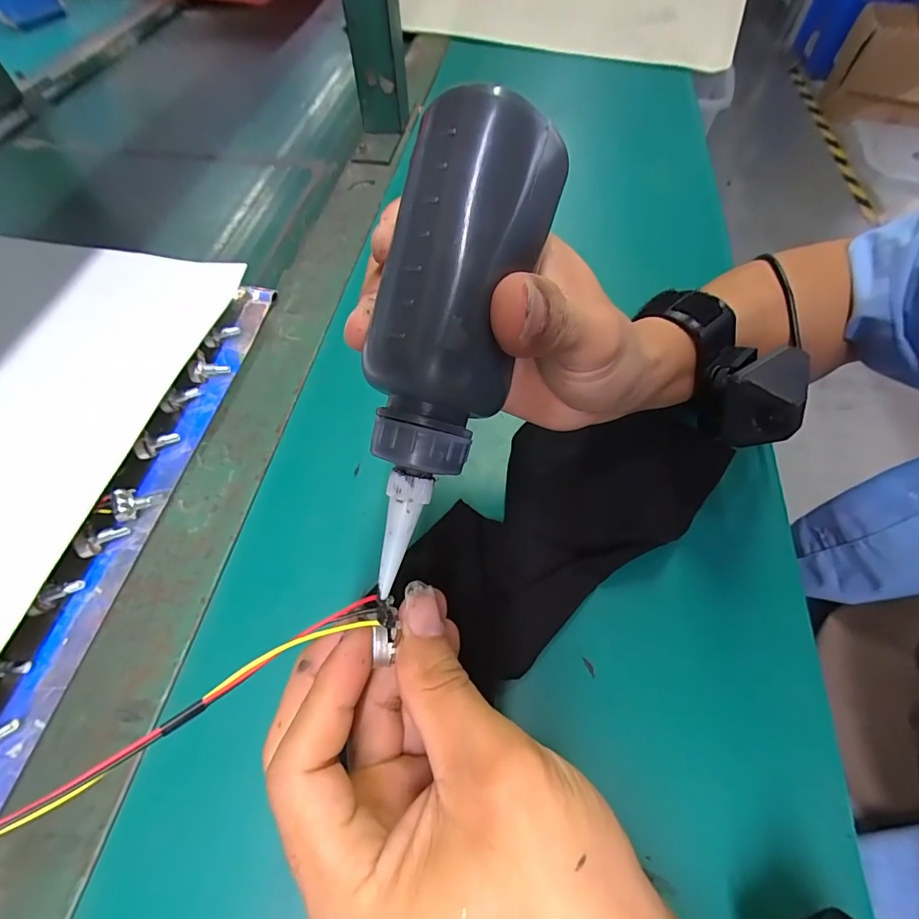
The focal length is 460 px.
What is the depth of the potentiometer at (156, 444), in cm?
28.7
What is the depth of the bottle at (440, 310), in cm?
13.9
